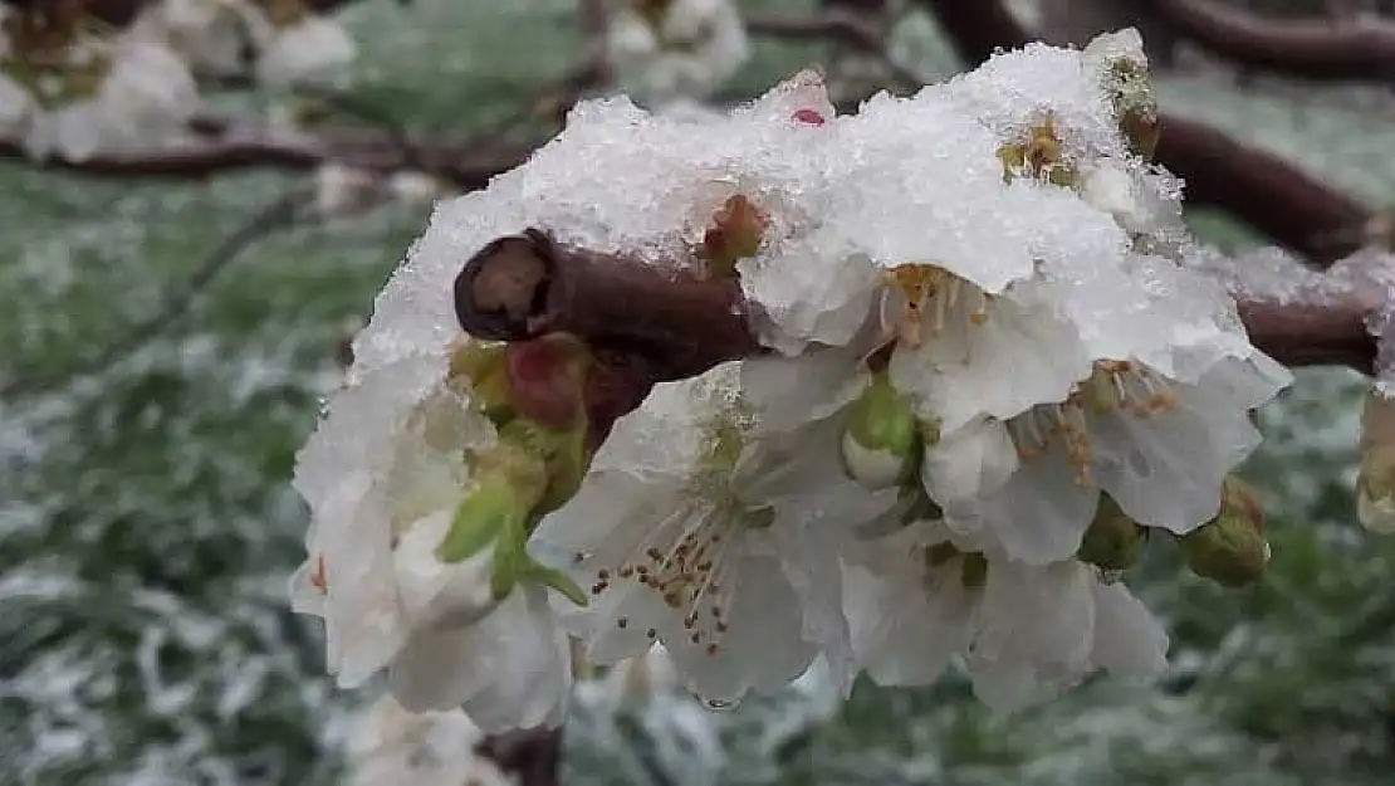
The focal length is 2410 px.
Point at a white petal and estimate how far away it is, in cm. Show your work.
Position in the image: (993, 366)
Endpoints: (897, 387), (1080, 343)
Size in pixels = sqrt((1080 - 897)**2 + (387 - 343)**2) = 188 px
Real size ~ 1.7 cm
Distance = focal length * real size / size in pixels = 2410 * 1.7 / 188 = 21.8 cm
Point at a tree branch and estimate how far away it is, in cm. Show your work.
Position in the image: (720, 327)
Endpoints: (455, 306), (1369, 341)
Size in pixels = sqrt((1369 - 455)**2 + (341 - 306)**2) = 915 px
Real size ~ 8.1 cm
Distance = focal length * real size / size in pixels = 2410 * 8.1 / 915 = 21.3 cm
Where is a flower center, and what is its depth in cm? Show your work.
Position in the image: (694, 545)
Endpoints: (655, 636), (740, 421)
Size in pixels = sqrt((740 - 655)**2 + (636 - 421)**2) = 231 px
Real size ~ 2.3 cm
Distance = focal length * real size / size in pixels = 2410 * 2.3 / 231 = 24.0 cm
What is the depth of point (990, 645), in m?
0.239
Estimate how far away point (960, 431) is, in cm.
21.4
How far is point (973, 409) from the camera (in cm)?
21.4
